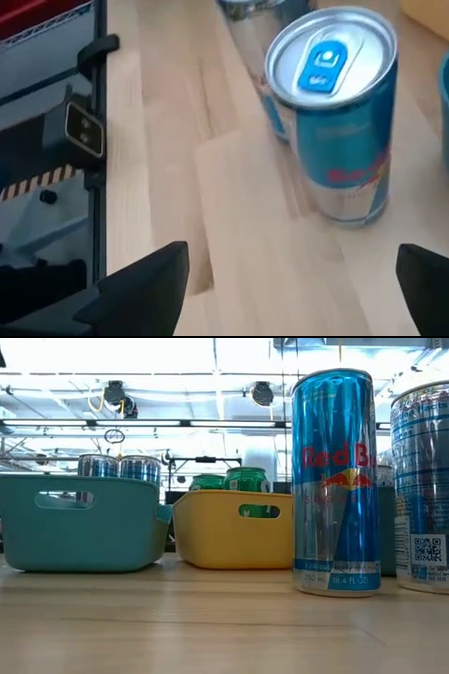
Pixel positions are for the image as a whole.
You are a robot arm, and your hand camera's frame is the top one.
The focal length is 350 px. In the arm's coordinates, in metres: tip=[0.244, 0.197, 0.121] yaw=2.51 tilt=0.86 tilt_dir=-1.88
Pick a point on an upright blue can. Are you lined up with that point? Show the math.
Upright blue can: pixel (338, 112)
Going straight down, the gripper lands at: (347, 305)
Offset right in the image: about 0.018 m, ignoring height (the point only appears left of the landing spot because of the viewpoint)
Offset up in the image: about 0.055 m
Image right, in the arm's axes = (cos(yaw), sin(yaw)) = (cos(2.51), sin(2.51)) = (-0.807, 0.590)
Image up, in the arm's axes = (-sin(yaw), cos(yaw)) = (-0.590, -0.807)
Move = offset right * image right + offset up * image up = 0.018 * (-0.807, 0.590) + 0.055 * (-0.590, -0.807) = (-0.047, -0.034) m
New position = tip + move = (0.244, 0.197) + (-0.047, -0.034) = (0.197, 0.163) m
Length of the move = sqrt((-0.047)^2 + (-0.034)^2) = 0.058 m
Lined up (within 0.02 m)? 0.058 >= 0.02, so no
